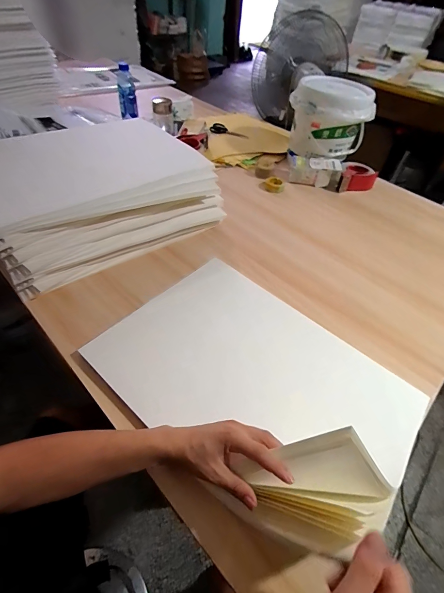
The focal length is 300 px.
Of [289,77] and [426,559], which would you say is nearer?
[426,559]

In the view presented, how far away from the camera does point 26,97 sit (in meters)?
1.18

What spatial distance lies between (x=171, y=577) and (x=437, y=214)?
146.1 centimetres

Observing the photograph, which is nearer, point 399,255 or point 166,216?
point 166,216

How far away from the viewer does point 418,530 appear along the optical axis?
3.518ft

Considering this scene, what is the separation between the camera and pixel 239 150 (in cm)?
125.9

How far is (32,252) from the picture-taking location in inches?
23.09

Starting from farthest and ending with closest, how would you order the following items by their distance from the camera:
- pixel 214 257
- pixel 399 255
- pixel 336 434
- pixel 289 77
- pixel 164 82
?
pixel 164 82 → pixel 289 77 → pixel 399 255 → pixel 214 257 → pixel 336 434

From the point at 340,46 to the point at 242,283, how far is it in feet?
7.05

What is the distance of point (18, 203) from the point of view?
912mm

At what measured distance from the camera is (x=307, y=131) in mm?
1023

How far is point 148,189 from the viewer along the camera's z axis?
0.67 meters

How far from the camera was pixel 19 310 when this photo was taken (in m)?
1.38

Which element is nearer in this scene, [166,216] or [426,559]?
[166,216]

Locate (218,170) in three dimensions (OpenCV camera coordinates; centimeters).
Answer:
(-1.1, -44.4, 105.9)

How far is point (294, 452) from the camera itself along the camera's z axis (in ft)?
1.18

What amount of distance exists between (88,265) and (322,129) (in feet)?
2.84

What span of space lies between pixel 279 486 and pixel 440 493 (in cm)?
132.2

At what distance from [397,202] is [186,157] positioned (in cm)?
73.4

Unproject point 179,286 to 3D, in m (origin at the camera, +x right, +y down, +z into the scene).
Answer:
(-0.094, -0.023, 0.654)

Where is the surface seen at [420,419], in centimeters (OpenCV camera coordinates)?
(33.6, 20.6, 50.6)

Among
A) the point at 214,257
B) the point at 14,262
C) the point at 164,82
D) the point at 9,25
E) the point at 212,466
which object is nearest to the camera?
the point at 212,466

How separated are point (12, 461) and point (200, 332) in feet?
1.28
